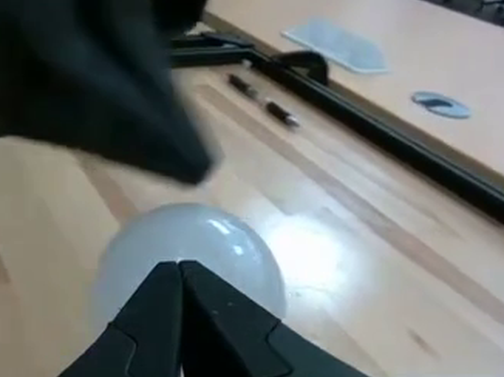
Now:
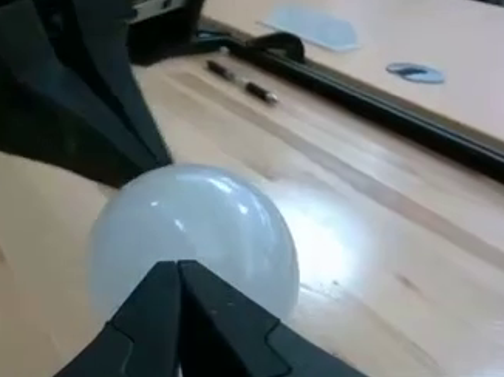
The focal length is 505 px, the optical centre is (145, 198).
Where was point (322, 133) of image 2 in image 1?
[340, 164]
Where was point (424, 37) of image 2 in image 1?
[449, 65]
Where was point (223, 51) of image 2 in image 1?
[245, 65]
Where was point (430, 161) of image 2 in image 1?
[449, 205]
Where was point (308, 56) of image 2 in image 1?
[331, 77]
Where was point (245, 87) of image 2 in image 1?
[265, 106]
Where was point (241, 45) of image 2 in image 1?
[265, 60]
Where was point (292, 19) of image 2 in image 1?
[317, 34]
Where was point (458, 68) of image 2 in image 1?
[483, 103]
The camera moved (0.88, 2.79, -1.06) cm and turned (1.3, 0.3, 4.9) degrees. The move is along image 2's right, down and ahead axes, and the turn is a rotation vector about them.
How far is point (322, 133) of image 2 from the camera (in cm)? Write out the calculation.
Match in image 1: (340, 164)
Lens distortion: small
With the camera's turn undone = (340, 164) rotated by (-1.3, -0.3, -4.9) degrees = (334, 159)
Shift in y = 159 - 133 = 26 px
Pixels from centre = 159 - 198 = -39 px
Depth = (focal length * move down - pixels from centre * move ahead) / shift = (505 * 2.79 - (-39) * (-1.06)) / 26 = (1408.95 - 41.34) / 26 = 1367.61 / 26 = 52.6 cm
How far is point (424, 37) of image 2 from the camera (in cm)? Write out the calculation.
Match in image 1: (449, 65)
Lens distortion: small
With the camera's turn undone = (449, 65) rotated by (-1.3, -0.3, -4.9) degrees = (432, 52)
Shift in y = 52 - 37 = 15 px
Pixels from centre = 52 - 198 = -146 px
Depth = (focal length * move down - pixels from centre * move ahead) / shift = (505 * 2.79 - (-146) * (-1.06)) / 15 = (1408.95 - 154.76) / 15 = 1254.19 / 15 = 83.6 cm
